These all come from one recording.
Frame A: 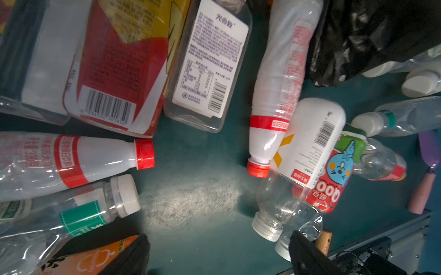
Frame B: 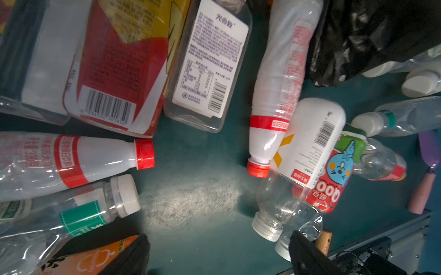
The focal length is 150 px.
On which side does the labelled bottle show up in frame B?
Right.
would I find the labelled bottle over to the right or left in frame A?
Right.
